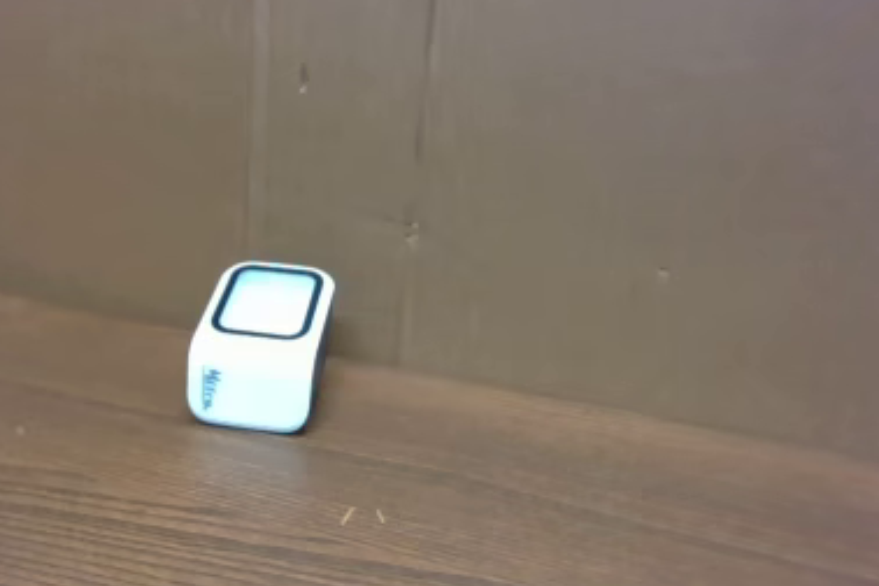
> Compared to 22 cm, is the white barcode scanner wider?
No
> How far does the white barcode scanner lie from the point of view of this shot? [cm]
54.3 cm
